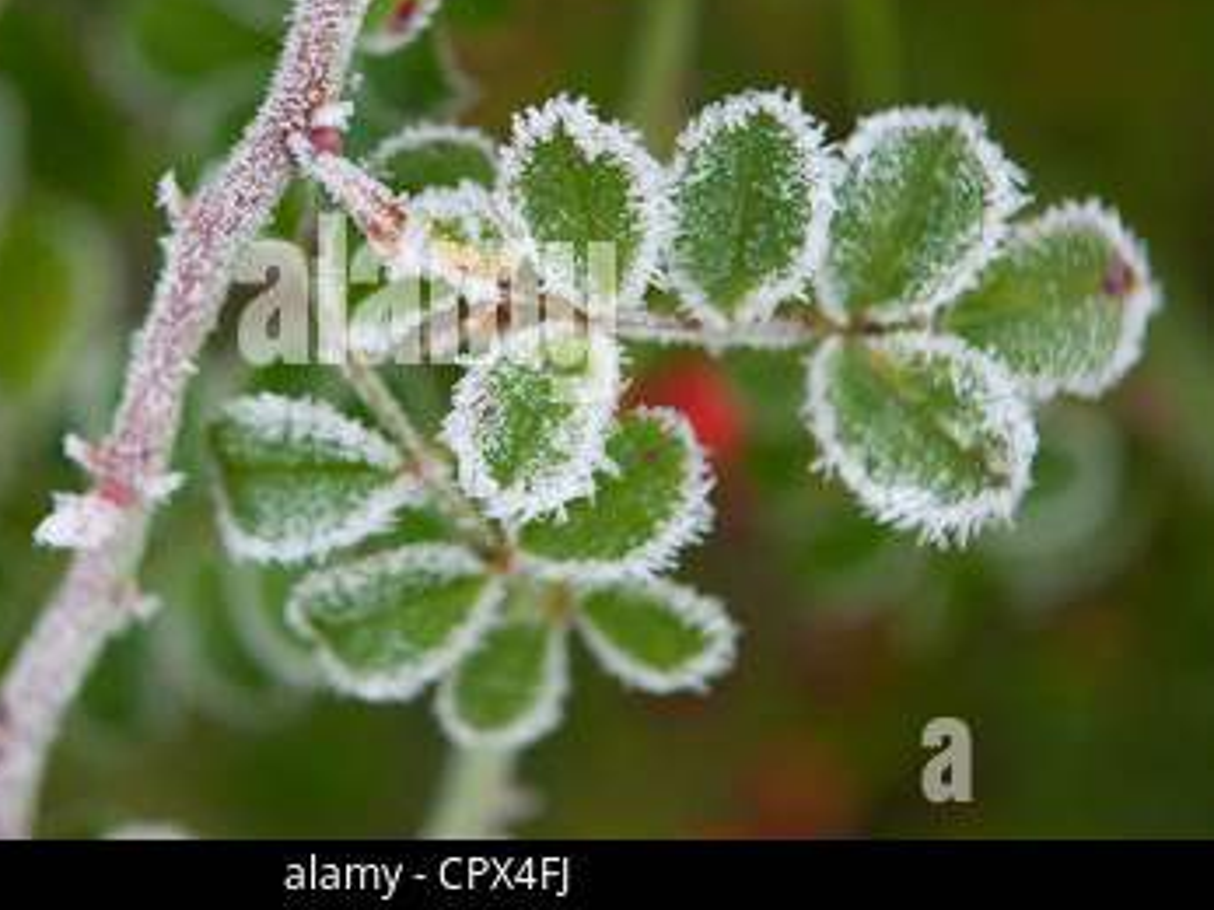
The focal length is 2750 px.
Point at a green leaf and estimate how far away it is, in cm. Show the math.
Position in the image: (921, 432)
Edges: (813, 362), (1019, 495)
Apparent span = √((1019 − 813)² + (495 − 362)²) = 245 px
True span ≈ 1.5 cm
Depth = focal length × true span ÷ apparent span = 2750 × 1.5 ÷ 245 = 16.8 cm
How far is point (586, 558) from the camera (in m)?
0.168
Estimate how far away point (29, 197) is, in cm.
24.0
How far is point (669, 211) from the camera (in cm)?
16.5
